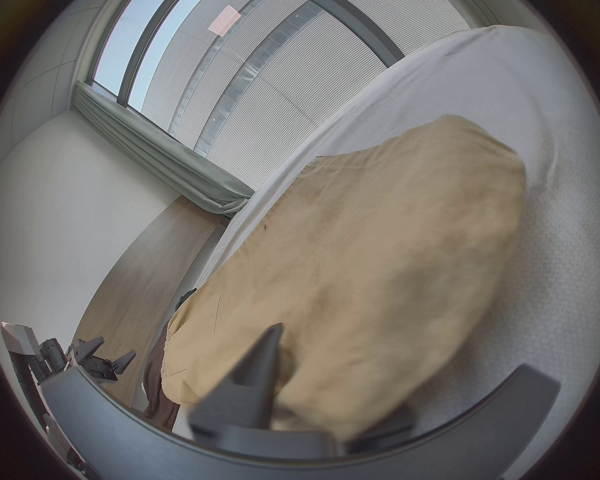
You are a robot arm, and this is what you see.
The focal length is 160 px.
Query: So how far away from us is the surface at 230,220 in this picture?
Result: about 131.4 centimeters
Query: The surface at 295,240: less than 30 centimeters from camera?
Result: yes
Query: Please tell me the depth of the surface at 238,128 as seen from the camera.
Result: about 93.5 centimeters
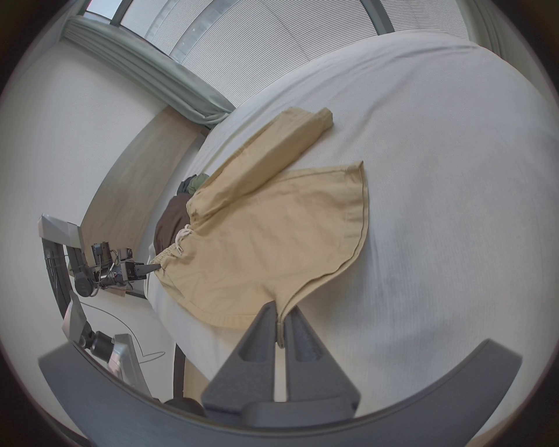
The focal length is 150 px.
Query: So how far away from us is the surface at 360,264 in this picture?
Result: about 13.9 centimeters
Query: The surface at 292,226: less than 8 centimeters from camera?
Result: no
Query: Please tell me the depth of the surface at 352,153 as seen from the camera.
Result: about 19.7 centimeters
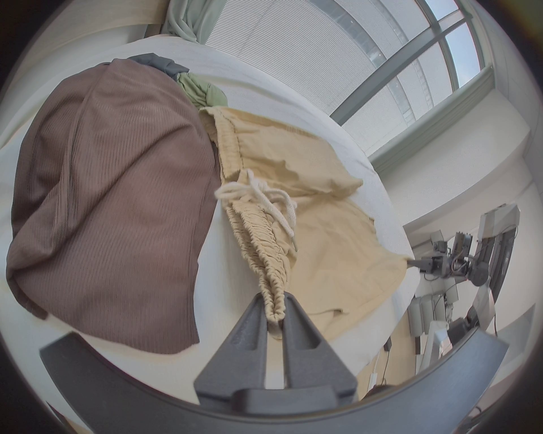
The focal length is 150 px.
Query: So how far away from us is the surface at 376,236 in this picture?
Result: about 40.1 centimeters
Query: The surface at 310,164: less than 80 centimeters from camera?
Result: yes
Query: Please tell me the depth of the surface at 307,143 as seen from the camera.
Result: about 37.9 centimeters
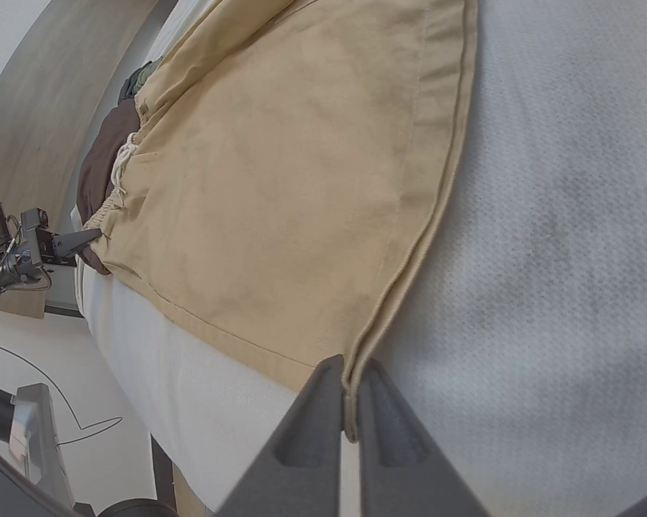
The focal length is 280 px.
Query: So how far away from us is the surface at 433,98 in this picture?
Result: about 9.0 centimeters
Query: The surface at 255,283: less than 6 centimeters from camera?
Result: no
Query: Please tell me the depth of the surface at 280,204 as seen from the camera.
Result: about 13.6 centimeters
